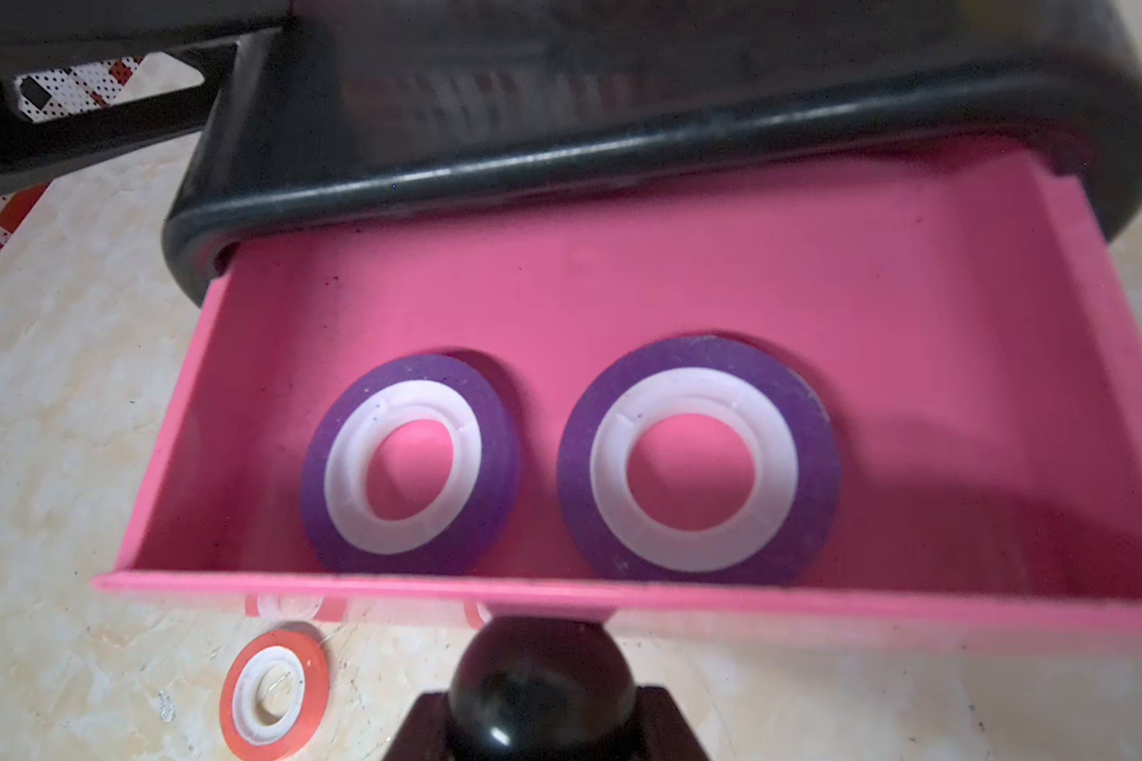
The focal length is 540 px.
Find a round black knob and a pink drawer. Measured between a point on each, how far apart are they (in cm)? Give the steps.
Round black knob: pixel (544, 732), depth: about 7.7 cm
Pink drawer: pixel (921, 275), depth: about 11.2 cm
Difference across the image: about 10.4 cm
Depth difference = 11.2 - 7.7 = 3.5 cm
Total distance = sqrt(difference across the image^2 + depth difference^2) = sqrt(10.4^2 + 3.5^2) = 11.0 cm
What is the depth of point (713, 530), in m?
0.100
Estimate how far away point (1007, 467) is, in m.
0.095
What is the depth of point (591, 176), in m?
0.097
